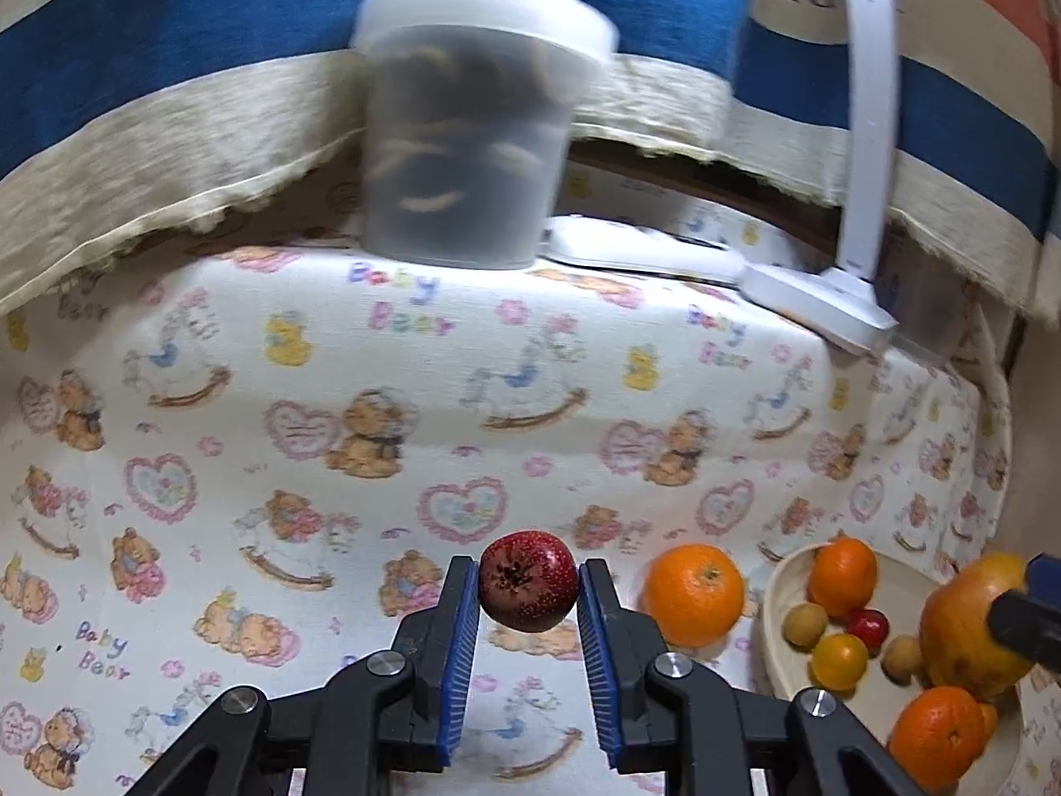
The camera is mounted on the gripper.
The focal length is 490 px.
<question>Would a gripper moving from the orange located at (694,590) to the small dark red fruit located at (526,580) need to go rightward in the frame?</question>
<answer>no</answer>
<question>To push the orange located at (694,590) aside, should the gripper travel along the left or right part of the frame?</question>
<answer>right</answer>
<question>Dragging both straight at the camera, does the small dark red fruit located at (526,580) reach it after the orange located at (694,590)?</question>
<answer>no</answer>
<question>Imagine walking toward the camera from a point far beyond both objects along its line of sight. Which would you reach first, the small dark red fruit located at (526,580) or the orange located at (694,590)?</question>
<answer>the orange</answer>
